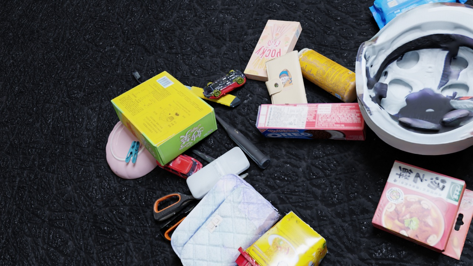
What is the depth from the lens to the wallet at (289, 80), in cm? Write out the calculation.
Edges: (293, 50), (293, 104)
True size across the line of sight: about 11.3 cm
Size in the image = 104 - 50 = 54 px
Focal length: about 340 px
Depth = focal length * true size / size in the image = 340 * 11.3 / 54 = 71.1 cm
